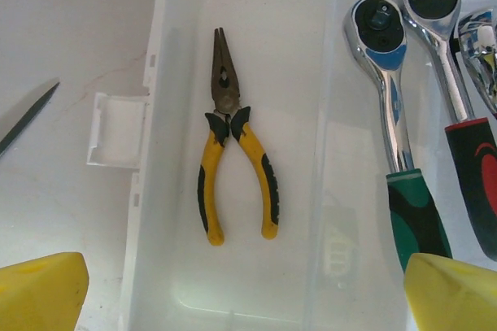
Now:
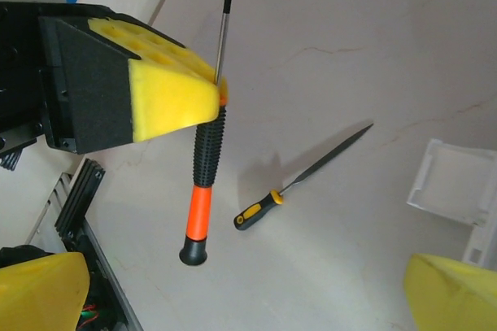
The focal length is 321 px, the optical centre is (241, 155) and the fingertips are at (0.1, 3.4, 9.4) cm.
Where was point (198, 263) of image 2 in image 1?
out of view
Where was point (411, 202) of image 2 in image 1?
[91, 162]
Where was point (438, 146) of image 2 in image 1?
[105, 99]
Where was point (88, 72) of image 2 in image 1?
out of view
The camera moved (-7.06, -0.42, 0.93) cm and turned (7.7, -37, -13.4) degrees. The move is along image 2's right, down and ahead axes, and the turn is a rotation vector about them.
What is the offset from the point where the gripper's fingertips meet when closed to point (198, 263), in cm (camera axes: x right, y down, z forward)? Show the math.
Match in image 1: out of view, so can't triangulate
Depth ~ 17.4 cm
Right of the camera = (x - centre x) * depth / focal length = (198 - 241) * 17.4 / 321 = -2.3 cm
Down from the camera = (y - centre y) * depth / focal length = (263 - 155) * 17.4 / 321 = 5.9 cm
Offset = (right, down, depth) - fingertips = (-2.3, 5.9, 17.4) - (0.1, 3.4, 9.4) = (-2.4, 2.5, 8.0) cm
Is that point where the fingertips would close? no
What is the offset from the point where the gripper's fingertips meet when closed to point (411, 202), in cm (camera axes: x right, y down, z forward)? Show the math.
Match in image 1: (91, 162)
Lens distortion: small
With the camera's turn undone = (91, 162) rotated by (-7.7, 37, 13.4) degrees = (304, 196)
Shift in x = 304 - 411 = -107 px
Pixels from centre = 304 - 241 = 63 px
Depth = (focal length * move right - pixels from centre * move ahead) / shift = (321 * (-7.06) - 63 * 0.93) / (-107) = (-2266.26 - 58.59) / (-107) = -2324.85 / (-107) = 21.7 cm
Right of the camera ~ 11.6 cm
Down from the camera ~ 3.3 cm
Offset = (right, down, depth) - fingertips = (11.6, 3.3, 21.7) - (0.1, 3.4, 9.4) = (11.5, -0.1, 12.3) cm
Is that point where the fingertips would close? no
